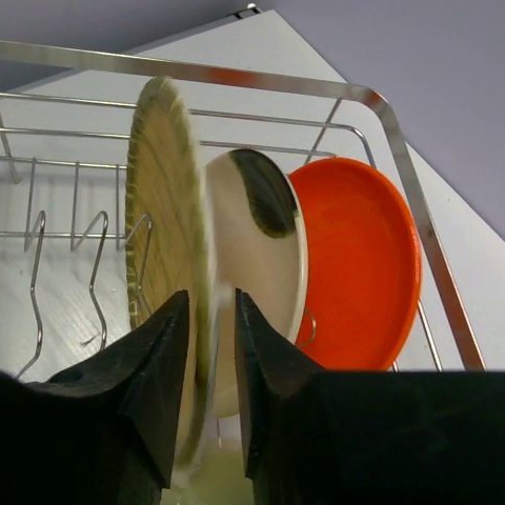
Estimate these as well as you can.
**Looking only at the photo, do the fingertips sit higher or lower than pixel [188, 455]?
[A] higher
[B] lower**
[A]

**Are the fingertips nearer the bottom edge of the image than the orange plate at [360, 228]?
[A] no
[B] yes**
[B]

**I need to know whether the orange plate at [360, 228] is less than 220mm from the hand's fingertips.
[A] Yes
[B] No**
[A]

